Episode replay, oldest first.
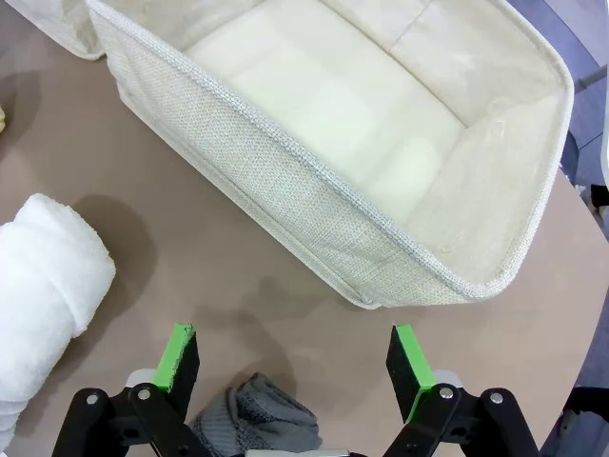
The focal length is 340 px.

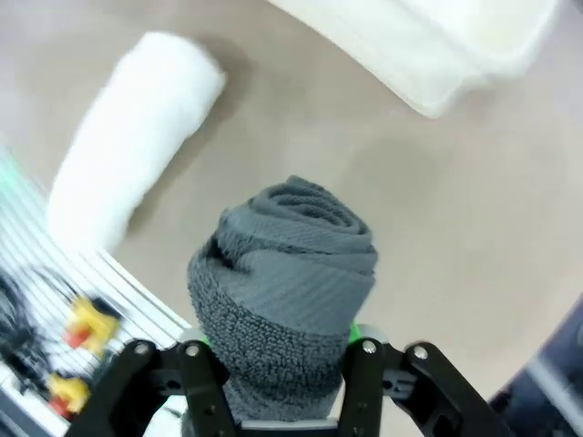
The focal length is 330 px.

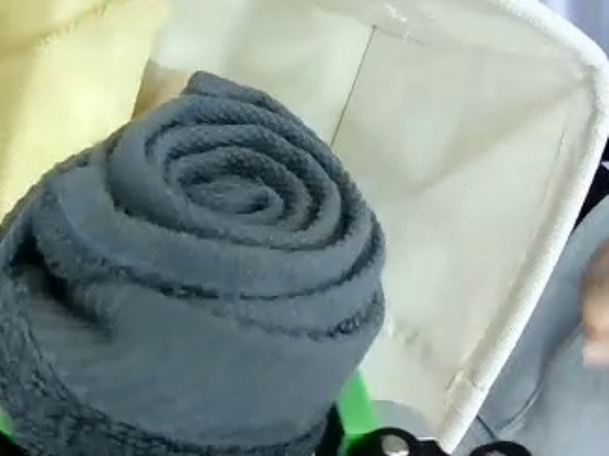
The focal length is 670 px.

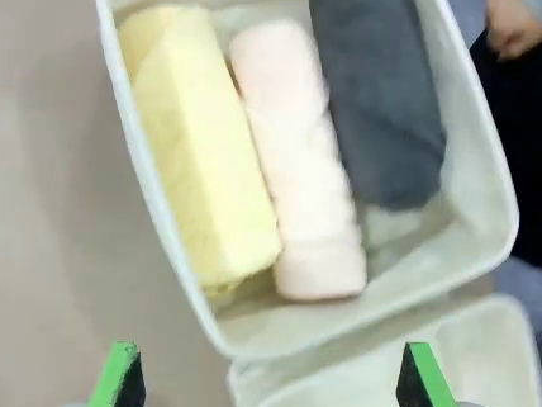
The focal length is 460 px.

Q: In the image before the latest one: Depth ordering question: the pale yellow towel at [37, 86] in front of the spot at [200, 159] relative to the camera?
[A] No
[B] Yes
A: [A] No
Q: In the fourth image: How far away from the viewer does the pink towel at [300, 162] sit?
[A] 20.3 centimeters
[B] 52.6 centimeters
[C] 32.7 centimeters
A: [C] 32.7 centimeters
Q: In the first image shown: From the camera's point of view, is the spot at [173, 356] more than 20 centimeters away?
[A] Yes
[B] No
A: [B] No
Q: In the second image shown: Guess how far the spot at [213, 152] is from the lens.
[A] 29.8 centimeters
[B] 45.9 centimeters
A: [A] 29.8 centimeters
